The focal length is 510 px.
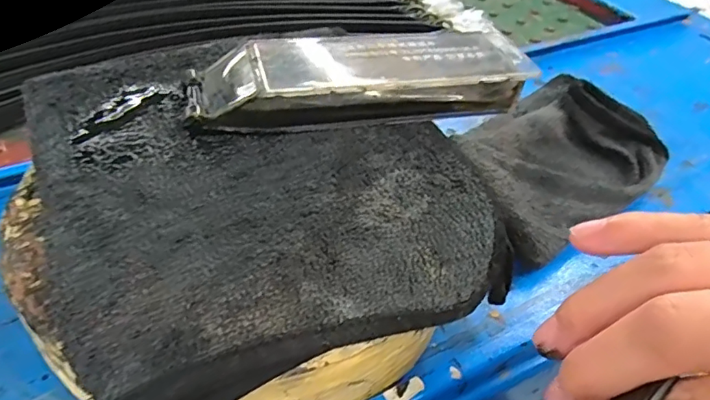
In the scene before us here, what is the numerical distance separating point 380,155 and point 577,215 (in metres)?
0.113

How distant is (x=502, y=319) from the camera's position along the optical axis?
0.734 feet

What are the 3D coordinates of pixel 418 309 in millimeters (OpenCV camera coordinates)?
(19, 34, 155)

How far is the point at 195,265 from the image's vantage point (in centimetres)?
14.9

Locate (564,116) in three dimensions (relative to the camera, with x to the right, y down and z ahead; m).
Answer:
(0.123, -0.049, 0.297)

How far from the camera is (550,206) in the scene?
0.247 meters

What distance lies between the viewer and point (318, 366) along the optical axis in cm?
15.0

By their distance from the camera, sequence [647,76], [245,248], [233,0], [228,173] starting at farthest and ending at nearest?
1. [233,0]
2. [647,76]
3. [228,173]
4. [245,248]

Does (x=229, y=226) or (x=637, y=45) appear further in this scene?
(x=637, y=45)

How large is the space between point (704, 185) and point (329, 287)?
268 mm

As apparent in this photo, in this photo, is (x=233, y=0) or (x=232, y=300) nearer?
(x=232, y=300)

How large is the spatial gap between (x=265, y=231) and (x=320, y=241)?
0.017m

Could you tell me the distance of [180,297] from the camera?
138 mm

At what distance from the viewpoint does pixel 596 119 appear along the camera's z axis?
11.41 inches

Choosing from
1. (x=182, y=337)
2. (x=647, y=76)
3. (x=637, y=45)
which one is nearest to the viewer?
(x=182, y=337)

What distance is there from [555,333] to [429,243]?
1.81 inches

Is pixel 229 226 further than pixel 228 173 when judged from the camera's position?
No

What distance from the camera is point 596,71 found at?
0.392 meters

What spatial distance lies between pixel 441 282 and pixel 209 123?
0.107 m

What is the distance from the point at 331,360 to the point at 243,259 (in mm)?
40

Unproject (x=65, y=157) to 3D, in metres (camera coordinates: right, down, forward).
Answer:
(-0.106, -0.016, 0.185)

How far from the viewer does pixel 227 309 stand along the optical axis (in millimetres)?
135

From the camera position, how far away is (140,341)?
12.9 cm
